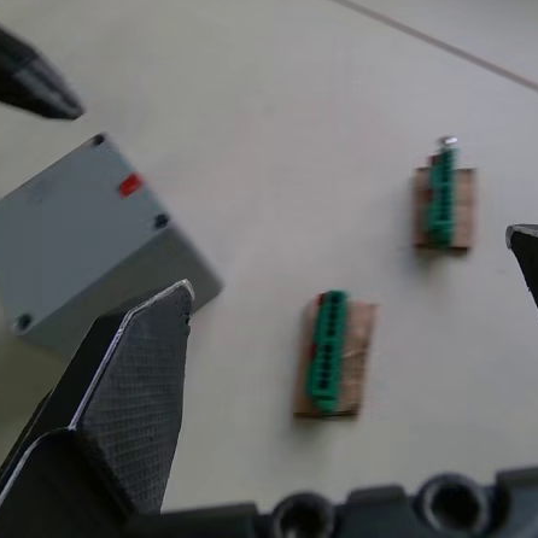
the green connector strip at <325, 374> width across	1.2 centimeters
the green connector strip at <325, 374> tip-to-tip length	4.8 centimeters
